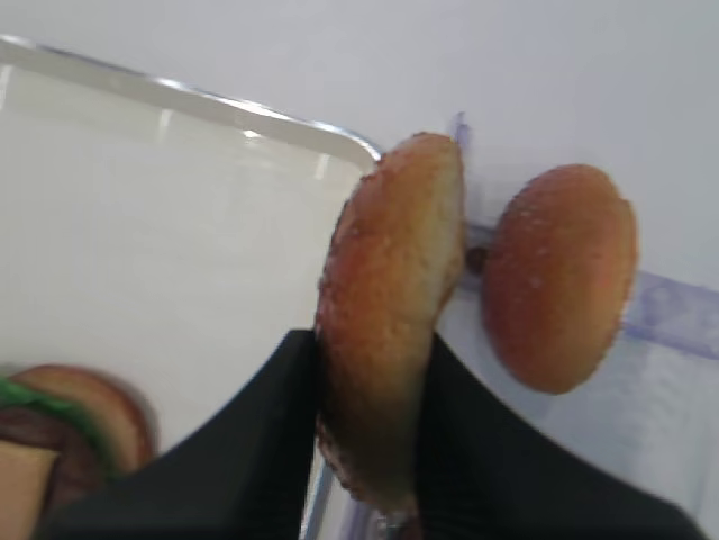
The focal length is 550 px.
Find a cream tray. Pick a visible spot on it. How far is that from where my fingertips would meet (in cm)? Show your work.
Where the fingertips would meet: at (360, 365), depth ~ 12.2 cm
Cream tray: at (170, 225), depth ~ 27.2 cm
Ahead = object depth - fingertip depth = 27.2 - 12.2 = 15.0 cm
Right of the fingertips ~ -9.5 cm
Down from the fingertips ~ -3.9 cm
Distance = sqrt(ahead**2 + right**2 + down**2) = sqrt(15.0**2 + (-9.5)**2 + (-3.9)**2) = 18.2 cm
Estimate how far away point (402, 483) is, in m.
0.108
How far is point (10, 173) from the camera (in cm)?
27.1
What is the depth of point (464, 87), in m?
0.271
